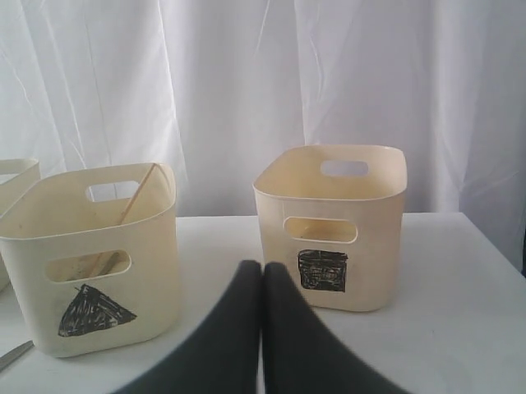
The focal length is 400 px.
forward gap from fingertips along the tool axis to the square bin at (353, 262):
29 centimeters
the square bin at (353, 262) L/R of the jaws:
Right
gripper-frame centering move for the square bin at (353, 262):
Right 11 centimeters / down 17 centimeters
